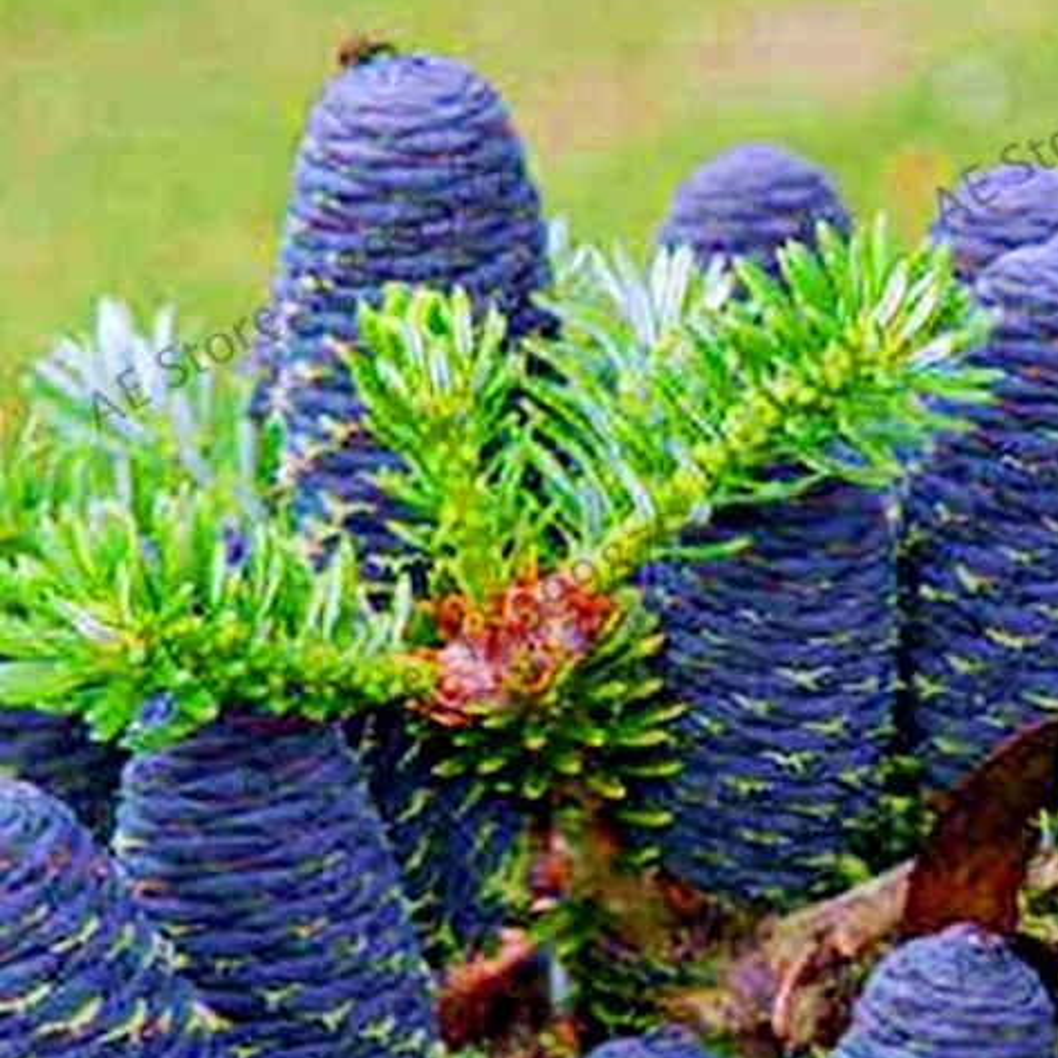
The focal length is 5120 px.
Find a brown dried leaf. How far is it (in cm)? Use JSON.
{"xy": [989, 832], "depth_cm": 40.9}
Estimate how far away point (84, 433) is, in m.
0.48
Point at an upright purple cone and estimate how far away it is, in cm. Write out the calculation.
Position in the image: (337, 256)
Endpoints: (391, 54), (438, 956)
Apparent size = sqrt((438 - 391)^2 + (956 - 54)^2) = 903 px
Actual size: about 7.6 cm
Depth = focal length * actual size / apparent size = 5120 * 7.6 / 903 = 43.1 cm
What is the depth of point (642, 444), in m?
0.41
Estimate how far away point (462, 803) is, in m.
0.44
